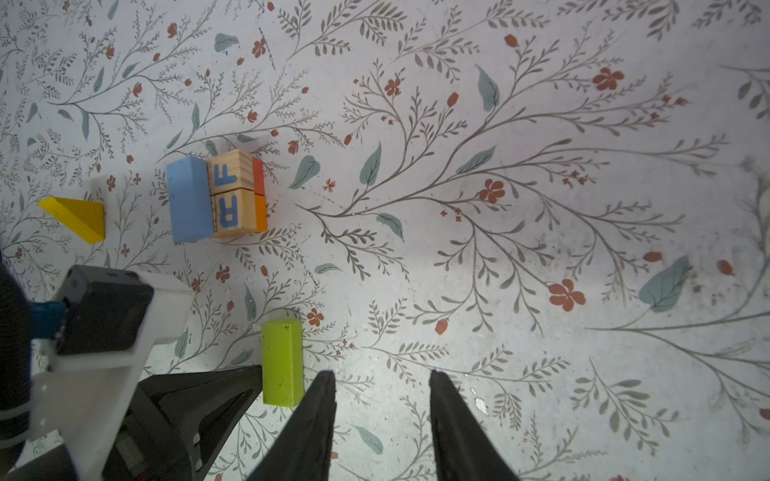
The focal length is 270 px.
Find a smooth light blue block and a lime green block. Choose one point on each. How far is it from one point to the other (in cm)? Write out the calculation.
Smooth light blue block: at (185, 172), depth ≈ 21.1 cm
Lime green block: at (282, 371), depth ≈ 21.1 cm
Offset across the image ≈ 16.5 cm
Depth offset = 21.1 − 21.1 = 0.0 cm
Straight-line distance = √(offset across the image² + depth offset²) = √(16.5² + 0.0²) = 16.5 cm
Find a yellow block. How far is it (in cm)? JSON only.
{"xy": [81, 214], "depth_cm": 29.6}
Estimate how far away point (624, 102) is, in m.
0.161
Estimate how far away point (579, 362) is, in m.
0.163
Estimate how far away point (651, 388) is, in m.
0.152
